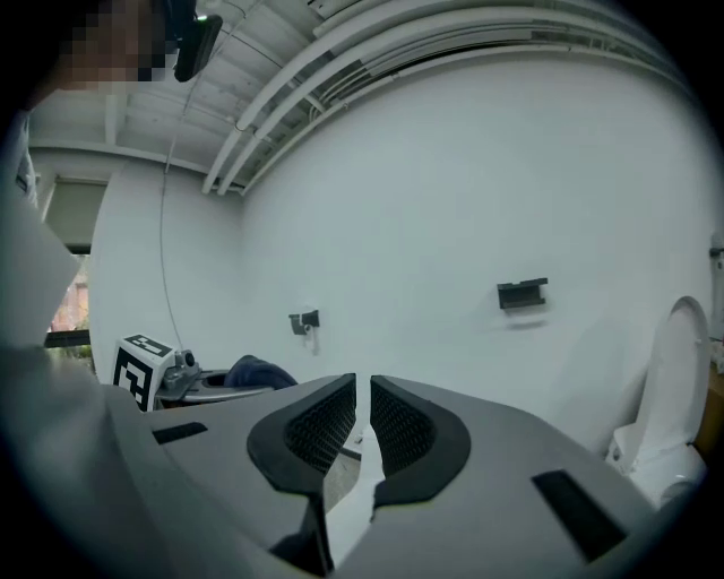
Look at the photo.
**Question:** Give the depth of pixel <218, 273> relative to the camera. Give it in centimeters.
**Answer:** 137.8

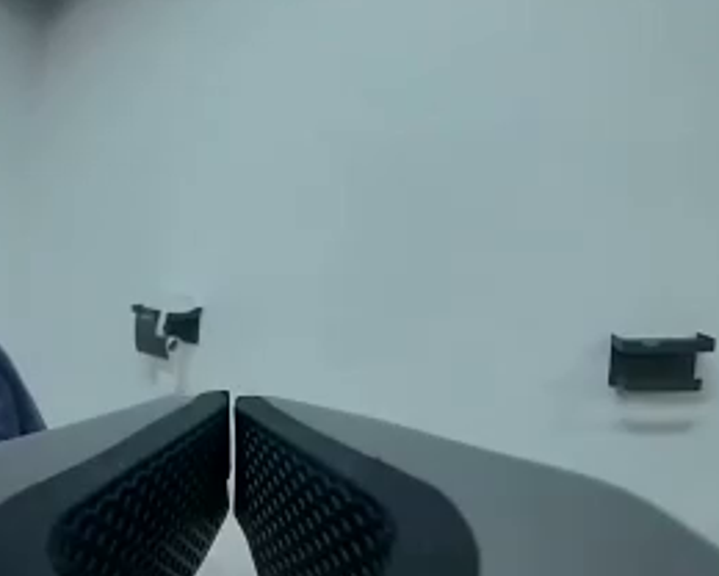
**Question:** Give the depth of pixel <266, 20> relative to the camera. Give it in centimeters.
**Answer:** 99.1

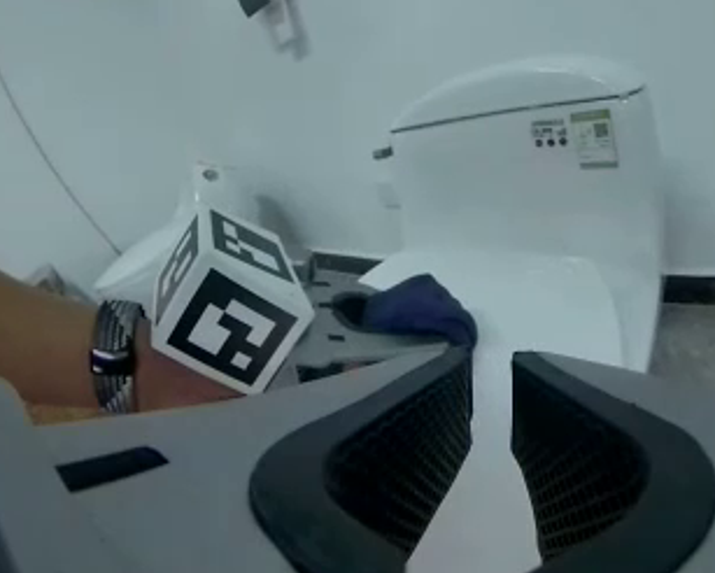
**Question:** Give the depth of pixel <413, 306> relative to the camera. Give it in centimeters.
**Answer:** 27.1

